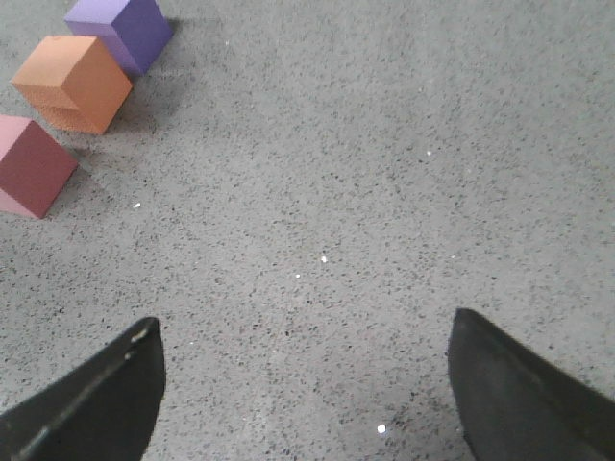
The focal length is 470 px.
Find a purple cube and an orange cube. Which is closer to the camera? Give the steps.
Purple cube: pixel (133, 28), depth ≈ 44.5 cm
Orange cube: pixel (71, 79), depth ≈ 39.7 cm
Compare the depths: 39.7 < 44.5
Closer to the camera: orange cube
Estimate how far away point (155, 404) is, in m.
0.108
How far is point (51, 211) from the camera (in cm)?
40.1
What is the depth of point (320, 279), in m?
0.314
